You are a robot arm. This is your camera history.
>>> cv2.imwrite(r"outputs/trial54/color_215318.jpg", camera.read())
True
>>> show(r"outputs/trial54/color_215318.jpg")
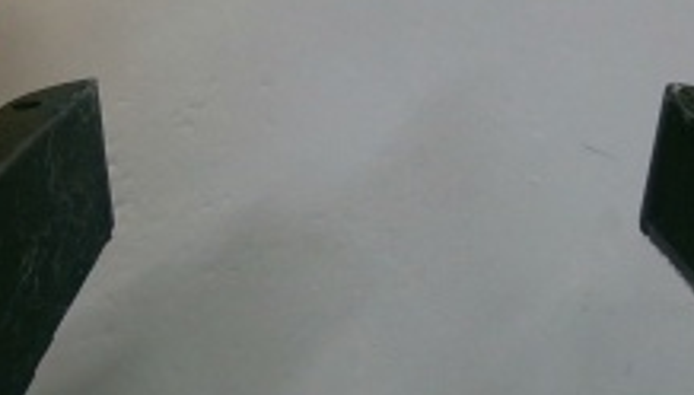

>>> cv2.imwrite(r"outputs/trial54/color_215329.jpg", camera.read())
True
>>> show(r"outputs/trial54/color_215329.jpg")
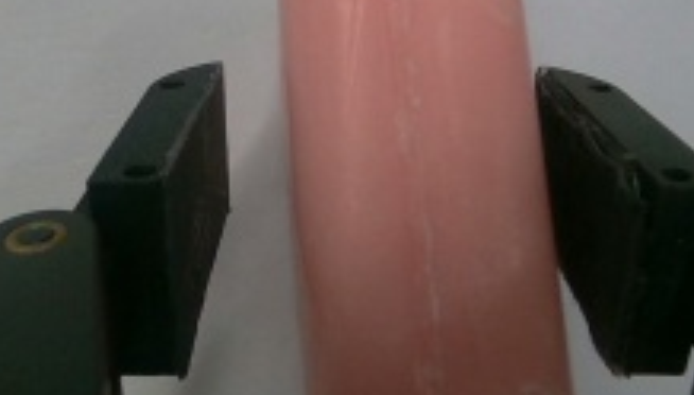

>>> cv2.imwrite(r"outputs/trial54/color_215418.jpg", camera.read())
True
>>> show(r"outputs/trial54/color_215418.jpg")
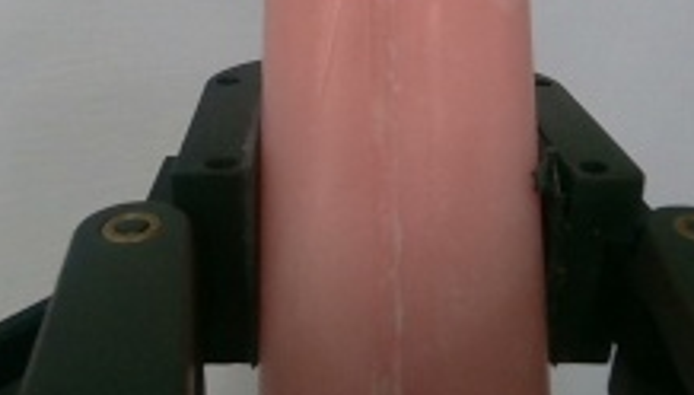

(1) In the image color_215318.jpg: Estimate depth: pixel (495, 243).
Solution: 146 mm
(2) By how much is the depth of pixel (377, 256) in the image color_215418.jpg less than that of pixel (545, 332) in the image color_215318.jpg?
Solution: 71 mm
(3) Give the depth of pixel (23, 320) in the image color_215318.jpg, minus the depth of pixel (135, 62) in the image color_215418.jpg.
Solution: -77 mm
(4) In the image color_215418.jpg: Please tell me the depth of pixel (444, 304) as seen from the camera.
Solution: 68 mm
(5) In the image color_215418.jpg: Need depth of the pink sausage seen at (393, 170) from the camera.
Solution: 69 mm
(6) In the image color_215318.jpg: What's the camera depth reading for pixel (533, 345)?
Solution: 139 mm
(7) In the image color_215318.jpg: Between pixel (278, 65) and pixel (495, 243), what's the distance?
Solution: 61 mm
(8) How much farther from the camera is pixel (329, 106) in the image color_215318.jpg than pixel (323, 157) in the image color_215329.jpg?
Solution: 72 mm
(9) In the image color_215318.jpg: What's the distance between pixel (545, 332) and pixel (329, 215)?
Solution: 49 mm
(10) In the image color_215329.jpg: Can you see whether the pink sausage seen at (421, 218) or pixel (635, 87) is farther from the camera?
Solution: Pixel (635, 87)
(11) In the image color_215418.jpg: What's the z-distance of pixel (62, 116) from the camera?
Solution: 155 mm
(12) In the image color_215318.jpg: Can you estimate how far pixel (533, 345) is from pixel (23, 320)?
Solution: 95 mm
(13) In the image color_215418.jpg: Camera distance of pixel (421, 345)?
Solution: 68 mm
